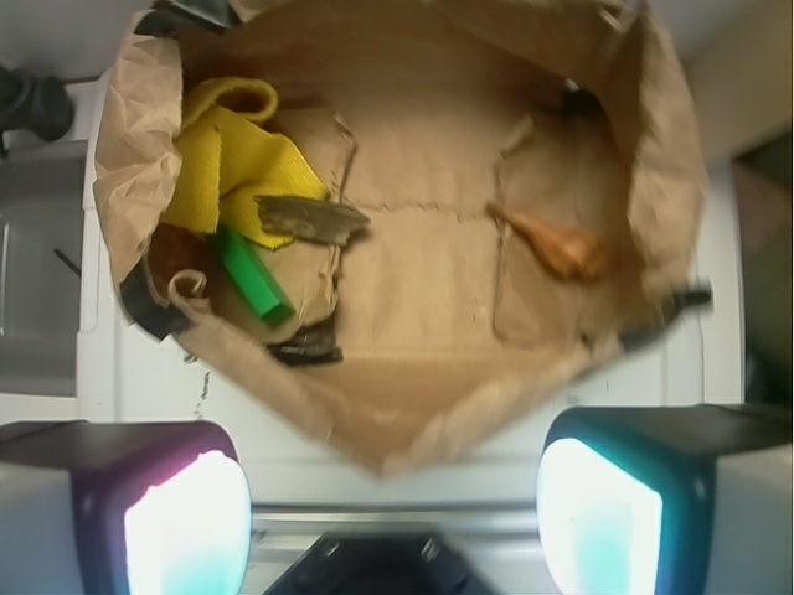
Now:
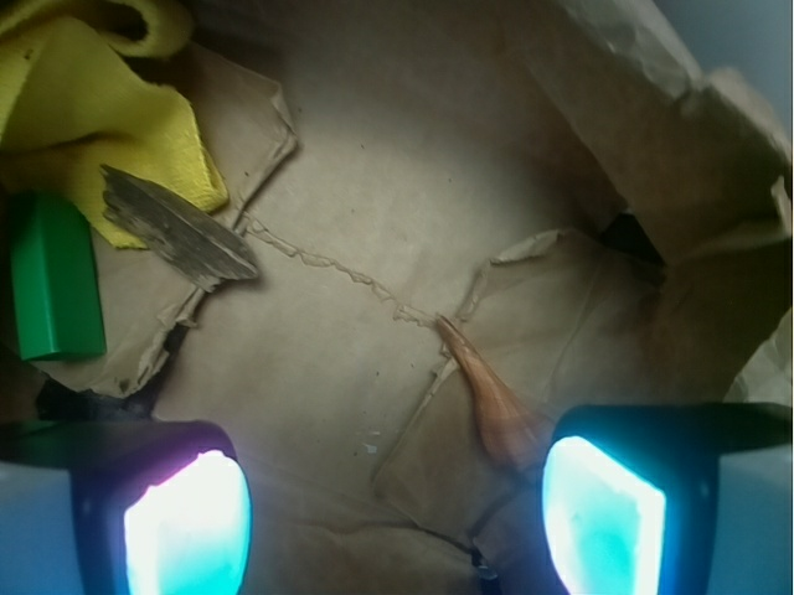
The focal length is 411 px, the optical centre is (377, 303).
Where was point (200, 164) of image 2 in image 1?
[309, 171]
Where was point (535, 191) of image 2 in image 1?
[507, 106]
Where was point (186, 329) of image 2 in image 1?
[336, 279]
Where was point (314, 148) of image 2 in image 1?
[364, 141]
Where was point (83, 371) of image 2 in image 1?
[286, 327]
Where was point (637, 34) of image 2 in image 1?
out of view
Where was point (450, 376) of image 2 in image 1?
[511, 236]
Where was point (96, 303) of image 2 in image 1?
[277, 284]
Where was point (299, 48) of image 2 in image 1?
[331, 87]
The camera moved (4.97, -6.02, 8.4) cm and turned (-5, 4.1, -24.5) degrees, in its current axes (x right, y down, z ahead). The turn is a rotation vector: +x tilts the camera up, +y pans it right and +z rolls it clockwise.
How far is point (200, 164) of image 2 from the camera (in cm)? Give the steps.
Match in image 1: (309, 171)
Lens distortion: small
Without the rotation = (309, 171) rotated by (5, -4.1, 24.5) degrees = (348, 106)
Parallax in x = 348 - 200 = 148 px
Pixels from centre = 348 - 377 = -29 px
Depth = (focal length * move right - pixels from centre * move ahead) / parallax = (411 * 4.97 - (-29) * 8.4) / 148 = (2042.67 - (-243.6)) / 148 = 2286.27 / 148 = 15.4 cm
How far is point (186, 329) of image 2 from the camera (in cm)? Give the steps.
Match in image 1: (336, 279)
Lens distortion: small
Without the rotation = (336, 279) rotated by (5, -4.1, 24.5) degrees = (328, 222)
Parallax in x = 328 - 186 = 142 px
Pixels from centre = 328 - 377 = -49 px
Depth = (focal length * move right - pixels from centre * move ahead) / parallax = (411 * 4.97 - (-49) * 8.4) / 142 = (2042.67 - (-411.6)) / 142 = 2454.27 / 142 = 17.3 cm
